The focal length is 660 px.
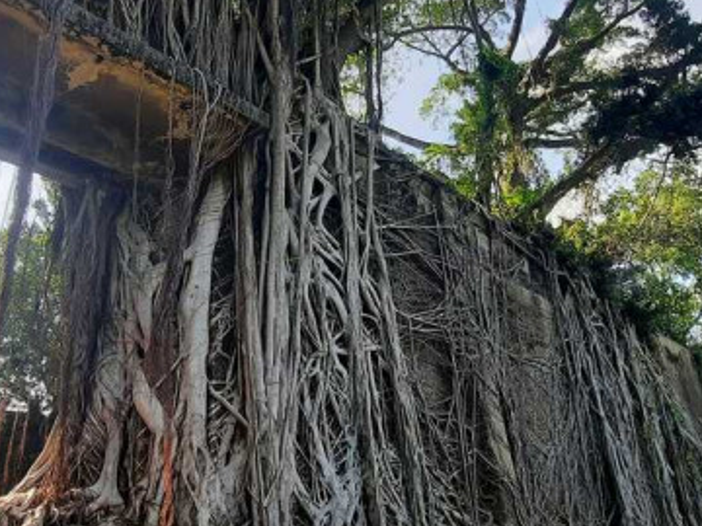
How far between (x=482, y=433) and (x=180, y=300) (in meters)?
3.07

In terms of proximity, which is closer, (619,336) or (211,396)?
(211,396)

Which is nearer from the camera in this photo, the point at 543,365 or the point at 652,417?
the point at 543,365

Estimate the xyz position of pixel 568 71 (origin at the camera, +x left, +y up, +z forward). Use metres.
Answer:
(-3.19, 2.88, 10.02)

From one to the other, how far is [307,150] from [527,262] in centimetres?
401

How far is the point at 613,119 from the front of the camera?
29.9 ft

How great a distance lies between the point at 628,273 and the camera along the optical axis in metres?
9.57

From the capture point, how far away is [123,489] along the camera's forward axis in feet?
11.5

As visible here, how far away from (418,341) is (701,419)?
26.8 ft

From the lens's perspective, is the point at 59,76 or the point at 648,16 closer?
the point at 59,76

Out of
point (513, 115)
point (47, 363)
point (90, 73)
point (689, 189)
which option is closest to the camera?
point (90, 73)

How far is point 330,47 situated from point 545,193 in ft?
16.0

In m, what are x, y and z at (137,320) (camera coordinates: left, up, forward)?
(1.26, -0.33, 3.78)

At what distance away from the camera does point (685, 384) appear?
37.7 feet

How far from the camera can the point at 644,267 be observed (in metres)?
9.82

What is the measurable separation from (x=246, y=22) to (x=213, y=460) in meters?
2.70

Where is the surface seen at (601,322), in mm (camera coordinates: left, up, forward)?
(-3172, -735, 8946)

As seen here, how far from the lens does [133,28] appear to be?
3.45 metres

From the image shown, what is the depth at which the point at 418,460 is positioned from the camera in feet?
14.9

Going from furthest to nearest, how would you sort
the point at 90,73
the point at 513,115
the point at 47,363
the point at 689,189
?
1. the point at 689,189
2. the point at 513,115
3. the point at 47,363
4. the point at 90,73

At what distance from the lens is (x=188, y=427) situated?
346cm

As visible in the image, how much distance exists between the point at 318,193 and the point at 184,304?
132 cm

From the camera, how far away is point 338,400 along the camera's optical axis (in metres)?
4.10
